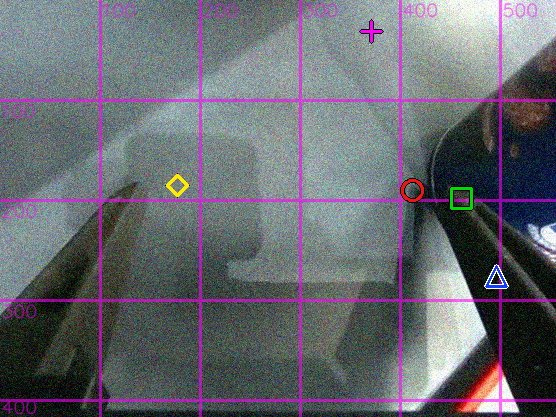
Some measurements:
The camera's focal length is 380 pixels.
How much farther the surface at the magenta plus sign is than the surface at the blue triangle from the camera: 6.4 centimetres.
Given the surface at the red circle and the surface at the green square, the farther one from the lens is the surface at the red circle.
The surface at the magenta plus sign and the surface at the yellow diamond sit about 10.3 centimetres from each other.
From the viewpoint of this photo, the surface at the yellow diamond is 13.6 centimetres away.
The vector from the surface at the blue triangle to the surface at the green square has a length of 2.9 centimetres.
